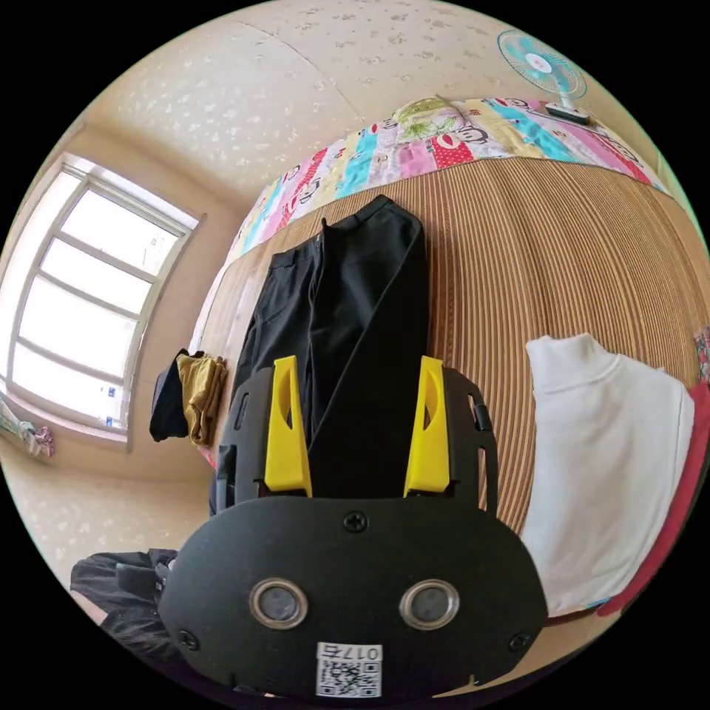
please estimate depth for pixel <464, 203>
Reply in plain English.
Approximately 28 cm.

When you look at this picture and think about how far things are from the camera, which would you say is nearer, the black pants @ <356, 325> or pixel <248, 228>? Reply in plain English.
The black pants @ <356, 325> is nearer the lens.

Depth-wise, pixel <235, 274> or pixel <475, 233>: which comes first? Reply in plain English.
The nearer one is pixel <475, 233>.

